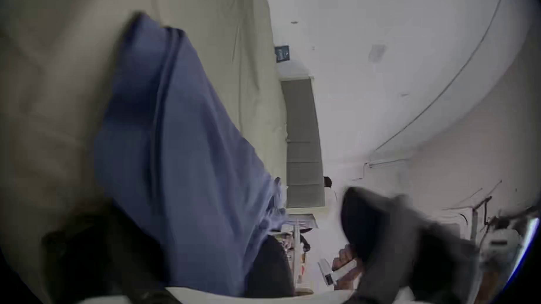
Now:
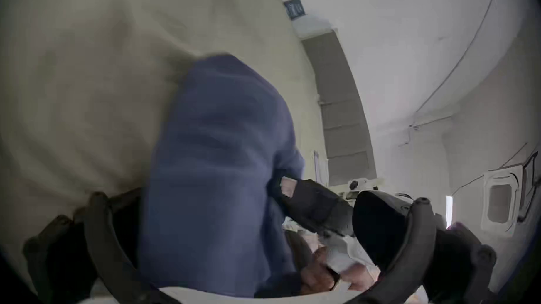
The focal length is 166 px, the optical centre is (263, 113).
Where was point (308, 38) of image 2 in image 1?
[287, 80]
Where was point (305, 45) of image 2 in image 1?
[282, 86]
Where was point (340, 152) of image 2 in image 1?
[296, 181]
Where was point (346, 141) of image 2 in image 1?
[302, 173]
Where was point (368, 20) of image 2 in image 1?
[343, 73]
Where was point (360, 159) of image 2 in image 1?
[312, 189]
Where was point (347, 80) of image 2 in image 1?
[312, 124]
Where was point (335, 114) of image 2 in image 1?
[297, 151]
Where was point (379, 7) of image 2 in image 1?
[355, 64]
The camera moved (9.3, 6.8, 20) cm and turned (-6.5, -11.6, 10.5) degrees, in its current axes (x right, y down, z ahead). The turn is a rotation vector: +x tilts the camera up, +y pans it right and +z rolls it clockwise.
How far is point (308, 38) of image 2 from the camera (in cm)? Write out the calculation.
Same point in image 1: (287, 80)
Lens distortion: too large to triangulate
Depth ≈ 124.4 cm
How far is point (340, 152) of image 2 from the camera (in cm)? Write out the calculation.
Same point in image 1: (296, 181)
Lens distortion: too large to triangulate
Depth ≈ 86.5 cm
